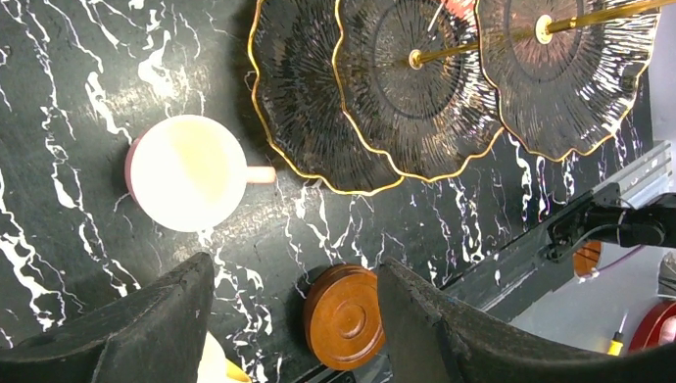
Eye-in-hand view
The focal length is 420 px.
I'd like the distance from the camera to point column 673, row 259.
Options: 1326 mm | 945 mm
945 mm
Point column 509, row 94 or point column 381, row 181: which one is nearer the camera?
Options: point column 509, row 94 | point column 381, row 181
point column 509, row 94
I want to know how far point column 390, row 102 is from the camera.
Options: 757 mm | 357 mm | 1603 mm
357 mm
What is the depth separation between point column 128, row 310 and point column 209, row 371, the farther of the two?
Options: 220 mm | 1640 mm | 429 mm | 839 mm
220 mm
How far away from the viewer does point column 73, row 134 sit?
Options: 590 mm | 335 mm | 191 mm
335 mm
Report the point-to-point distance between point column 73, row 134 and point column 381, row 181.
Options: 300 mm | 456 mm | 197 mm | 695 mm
300 mm
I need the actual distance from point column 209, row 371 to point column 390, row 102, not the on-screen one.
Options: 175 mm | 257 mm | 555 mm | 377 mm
257 mm
